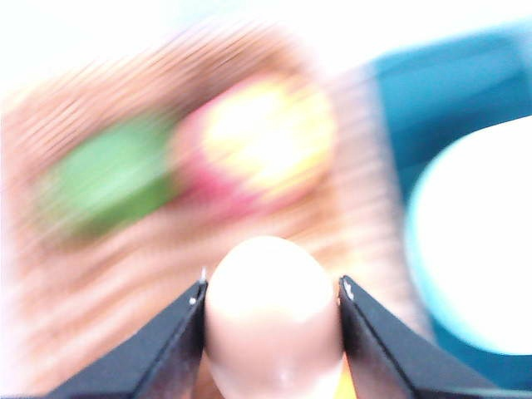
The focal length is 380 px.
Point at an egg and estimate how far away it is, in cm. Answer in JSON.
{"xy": [274, 347], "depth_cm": 9.9}
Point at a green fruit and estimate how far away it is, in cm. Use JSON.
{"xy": [113, 179], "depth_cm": 20.8}
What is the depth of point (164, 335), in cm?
8.9
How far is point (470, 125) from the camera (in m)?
0.292
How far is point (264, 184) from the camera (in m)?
0.206
